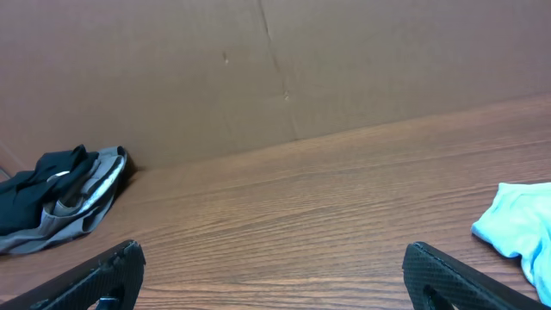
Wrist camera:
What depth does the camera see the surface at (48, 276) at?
About 44.7cm
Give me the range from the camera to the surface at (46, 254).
About 51.5cm
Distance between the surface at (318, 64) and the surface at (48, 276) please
About 60.1cm
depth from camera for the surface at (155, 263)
About 40.2cm
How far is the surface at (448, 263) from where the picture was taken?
About 7.4cm
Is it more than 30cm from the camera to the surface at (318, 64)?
Yes
